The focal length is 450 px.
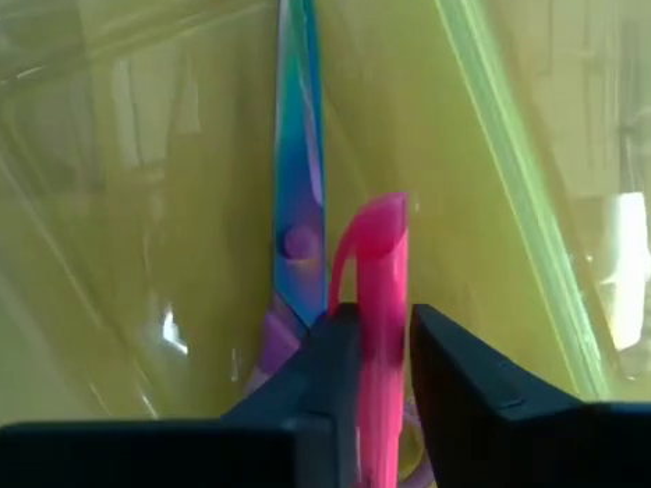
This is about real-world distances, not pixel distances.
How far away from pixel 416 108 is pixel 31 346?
135mm

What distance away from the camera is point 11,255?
0.410 feet

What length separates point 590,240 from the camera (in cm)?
16.8

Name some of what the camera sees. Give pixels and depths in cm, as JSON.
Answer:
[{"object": "pink marker", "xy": [374, 272], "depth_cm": 10.2}]

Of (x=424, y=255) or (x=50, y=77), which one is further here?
(x=424, y=255)

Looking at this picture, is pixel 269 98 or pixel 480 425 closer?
pixel 480 425

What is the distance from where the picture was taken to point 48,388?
0.430 feet

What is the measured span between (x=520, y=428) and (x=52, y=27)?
0.142 m

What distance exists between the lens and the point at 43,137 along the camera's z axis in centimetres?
12.3

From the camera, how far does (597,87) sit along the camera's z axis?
6.32 inches

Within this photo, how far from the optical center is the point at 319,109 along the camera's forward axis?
0.445 ft

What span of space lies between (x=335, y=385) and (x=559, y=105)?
0.466ft

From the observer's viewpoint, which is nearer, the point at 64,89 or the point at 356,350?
the point at 356,350

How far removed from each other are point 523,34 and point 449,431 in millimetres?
138

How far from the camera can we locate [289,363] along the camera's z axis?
75 mm

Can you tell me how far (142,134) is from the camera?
5.05 inches

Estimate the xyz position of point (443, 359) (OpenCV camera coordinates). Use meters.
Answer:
(0.020, 0.019, 0.075)

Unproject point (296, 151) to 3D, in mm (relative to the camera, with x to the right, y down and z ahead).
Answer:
(-8, -27, 133)
